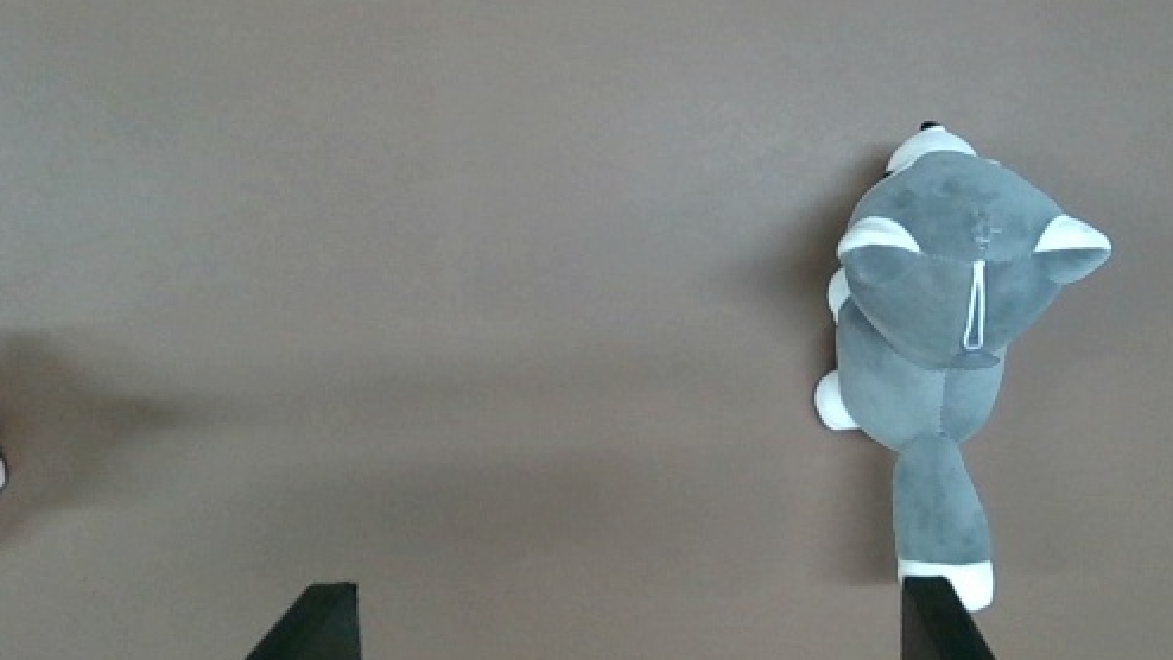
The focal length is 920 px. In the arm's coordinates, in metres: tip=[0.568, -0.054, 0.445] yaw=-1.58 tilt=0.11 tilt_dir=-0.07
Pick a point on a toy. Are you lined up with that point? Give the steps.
Toy: at (958, 252)
Where the gripper would land: (665, 343)
Gap right in the picture ~ 0.151 m
Gap up in the picture ~ 0.057 m
Picture right, in the arm's axes = (cos(yaw), sin(yaw)) = (cos(-1.58), sin(-1.58)) = (-0.009, -1.000)
Picture up, in the arm's axes = (-sin(yaw), cos(yaw)) = (1.000, -0.009)
Move = gap right * picture right + gap up * picture up = 0.151 * (-0.009, -1.000) + 0.057 * (1.000, -0.009) = (0.056, -0.152) m
Target = tip + move = (0.568, -0.054) + (0.056, -0.152) = (0.624, -0.206) m
Length of the move = sqrt(0.056**2 + (-0.152)**2) = 0.162 m
Lined up (within 0.02 m)? 0.162 >= 0.02, so no
